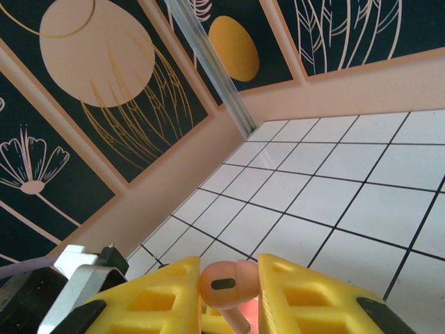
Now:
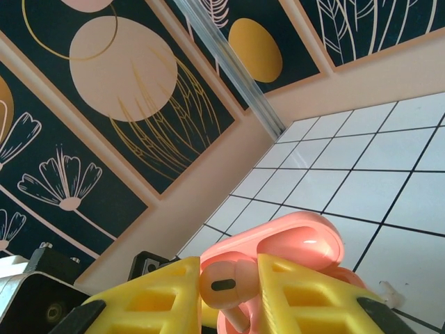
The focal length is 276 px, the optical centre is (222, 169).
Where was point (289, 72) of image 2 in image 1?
[265, 75]
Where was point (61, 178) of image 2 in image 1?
[24, 160]
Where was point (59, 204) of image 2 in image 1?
[20, 187]
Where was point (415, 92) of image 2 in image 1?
[374, 109]
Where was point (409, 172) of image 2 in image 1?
[362, 182]
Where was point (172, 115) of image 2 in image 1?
[147, 104]
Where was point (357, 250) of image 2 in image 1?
[312, 250]
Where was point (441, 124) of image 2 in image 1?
[392, 142]
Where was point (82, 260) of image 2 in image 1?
[43, 245]
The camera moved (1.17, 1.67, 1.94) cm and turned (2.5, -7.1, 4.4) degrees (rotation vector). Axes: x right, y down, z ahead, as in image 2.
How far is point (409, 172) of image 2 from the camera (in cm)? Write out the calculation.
In image 1: (362, 182)
Lens distortion: small
Corrected for the turn = (362, 182) rotated by (-2.5, 7.1, -4.4) degrees = (410, 183)
Parallax in y = 183 - 172 = 11 px
Pixels from centre = 183 - 169 = 14 px
Depth = (focal length · move down - pixels from centre · move ahead) / parallax = (276 · 1.67 - 14 · 1.94) / 11 = (460.92 - 27.16) / 11 = 433.76 / 11 = 39.4 cm
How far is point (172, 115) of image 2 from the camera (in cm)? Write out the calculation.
In image 1: (147, 104)
Lens distortion: small
Corrected for the turn = (147, 104) rotated by (-2.5, 7.1, -4.4) degrees = (179, 123)
Parallax in y = 123 - 115 = 8 px, too small to triangulate
Estimated depth ≈ 72.6 cm
